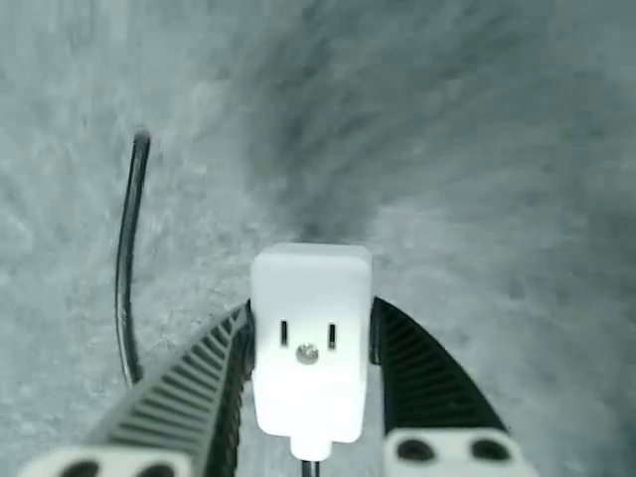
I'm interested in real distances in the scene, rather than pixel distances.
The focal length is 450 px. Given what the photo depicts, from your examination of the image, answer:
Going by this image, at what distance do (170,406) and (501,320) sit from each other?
0.137m

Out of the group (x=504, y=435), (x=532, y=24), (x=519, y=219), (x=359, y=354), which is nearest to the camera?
(x=504, y=435)

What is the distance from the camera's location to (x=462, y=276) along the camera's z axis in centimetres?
17.3

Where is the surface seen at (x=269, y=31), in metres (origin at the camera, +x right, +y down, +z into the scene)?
(-0.015, -0.069, 0.148)

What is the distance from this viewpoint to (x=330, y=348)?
0.118 meters

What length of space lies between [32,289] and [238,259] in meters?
0.087

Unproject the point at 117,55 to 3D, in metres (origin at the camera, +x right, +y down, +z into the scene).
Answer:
(-0.067, -0.063, 0.153)

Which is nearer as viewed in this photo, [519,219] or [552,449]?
[519,219]

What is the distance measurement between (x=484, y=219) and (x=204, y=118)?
0.353 feet

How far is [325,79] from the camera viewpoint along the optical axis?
5.99 inches

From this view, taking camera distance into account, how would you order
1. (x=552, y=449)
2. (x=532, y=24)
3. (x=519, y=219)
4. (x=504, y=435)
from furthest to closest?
(x=552, y=449) → (x=519, y=219) → (x=532, y=24) → (x=504, y=435)

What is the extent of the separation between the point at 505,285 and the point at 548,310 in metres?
0.020

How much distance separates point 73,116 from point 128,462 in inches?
5.18

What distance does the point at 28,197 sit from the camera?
172 mm

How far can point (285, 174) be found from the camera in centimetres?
16.3

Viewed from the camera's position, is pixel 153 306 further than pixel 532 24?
Yes

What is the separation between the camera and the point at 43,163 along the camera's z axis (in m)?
0.167

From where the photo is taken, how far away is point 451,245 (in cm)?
16.9

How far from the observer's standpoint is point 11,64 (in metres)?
0.156

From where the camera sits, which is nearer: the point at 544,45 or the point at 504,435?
the point at 504,435

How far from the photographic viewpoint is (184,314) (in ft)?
0.605

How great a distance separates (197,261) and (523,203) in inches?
4.91

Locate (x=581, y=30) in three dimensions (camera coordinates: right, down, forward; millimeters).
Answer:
(85, -67, 144)
